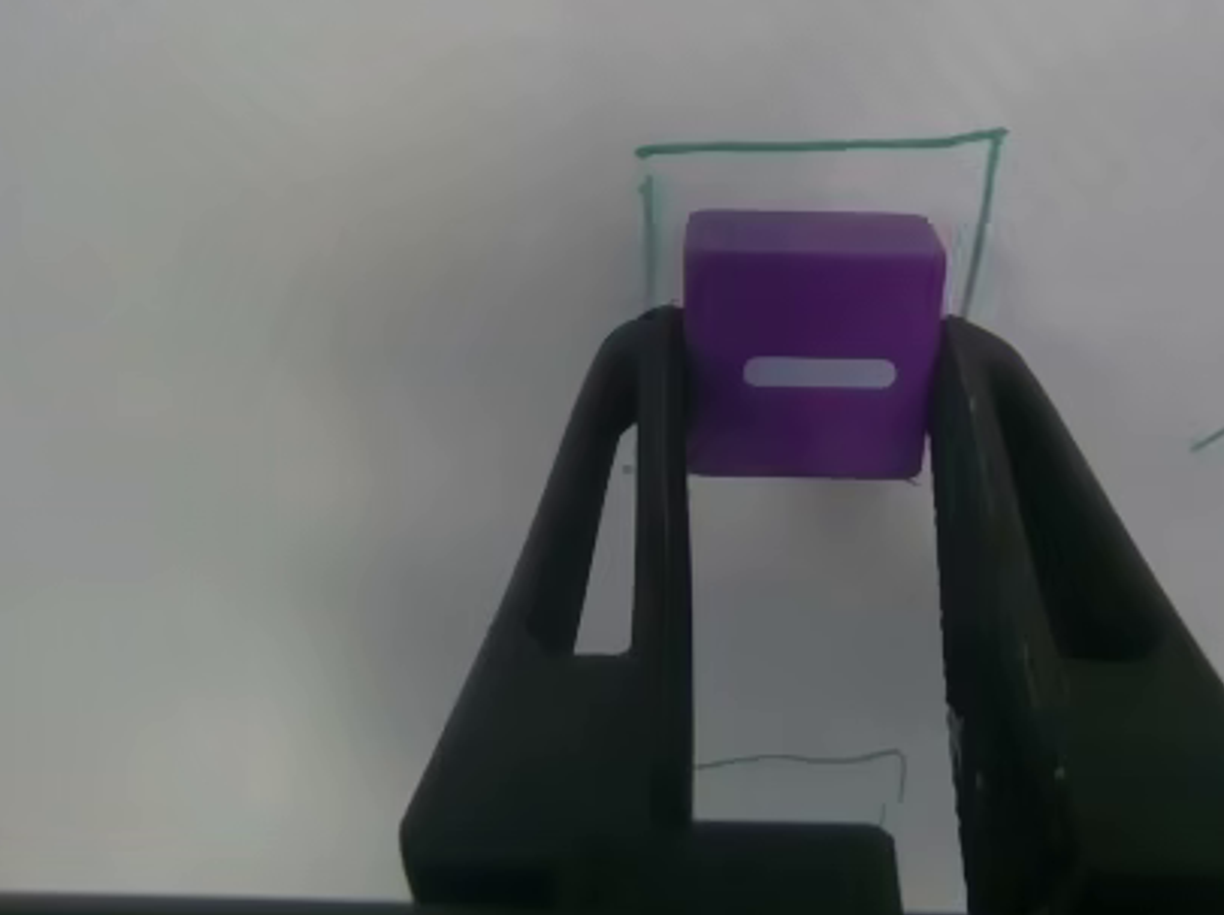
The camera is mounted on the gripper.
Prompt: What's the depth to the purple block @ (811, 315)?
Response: It's roughly 11.1 cm from the lens.

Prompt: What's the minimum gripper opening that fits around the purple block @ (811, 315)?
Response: 2.8 cm

